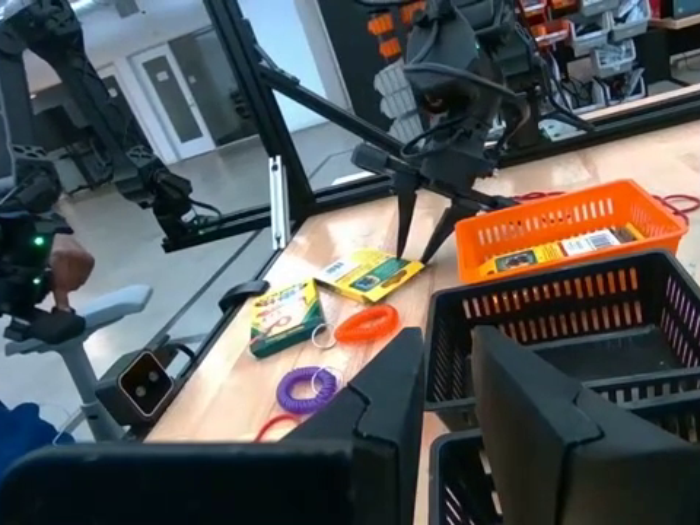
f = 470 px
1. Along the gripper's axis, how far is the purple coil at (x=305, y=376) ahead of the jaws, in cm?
23.2 centimetres
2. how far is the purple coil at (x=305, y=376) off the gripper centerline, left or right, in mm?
left: 85 millimetres
